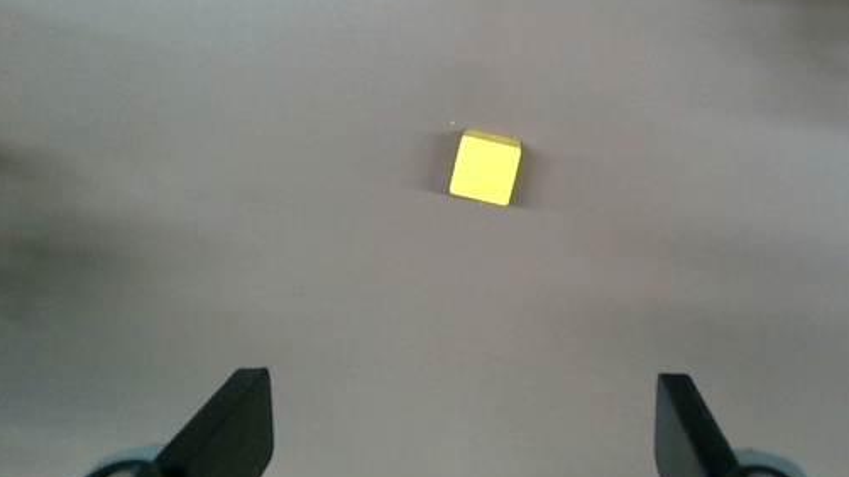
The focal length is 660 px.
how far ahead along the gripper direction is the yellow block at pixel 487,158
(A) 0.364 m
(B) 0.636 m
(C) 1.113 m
(A)

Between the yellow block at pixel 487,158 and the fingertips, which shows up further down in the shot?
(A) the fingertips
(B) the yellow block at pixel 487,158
(A)

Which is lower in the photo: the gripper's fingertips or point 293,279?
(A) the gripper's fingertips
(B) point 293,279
(A)

